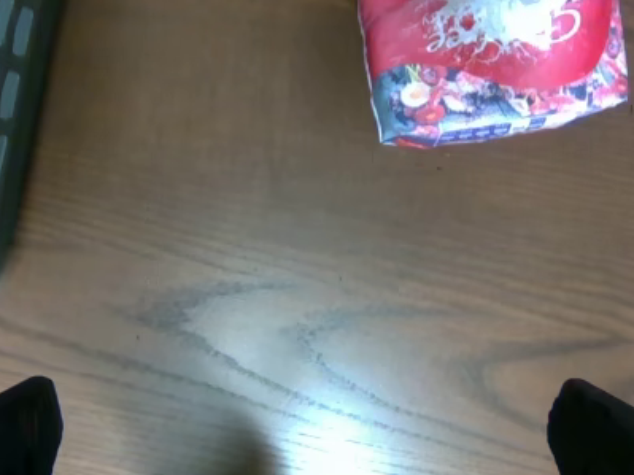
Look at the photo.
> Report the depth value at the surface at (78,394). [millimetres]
351 mm
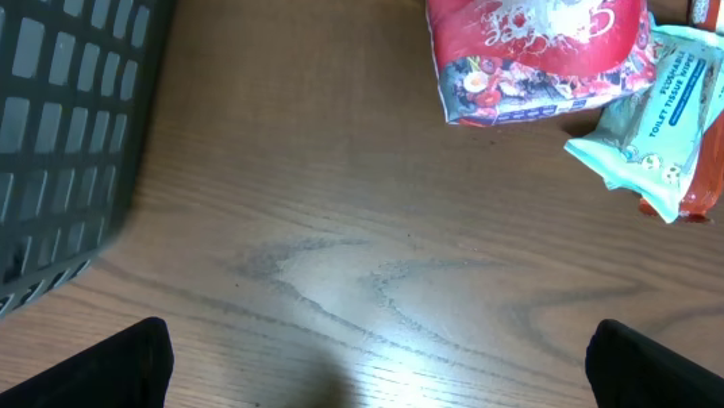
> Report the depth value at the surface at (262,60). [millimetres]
336 mm
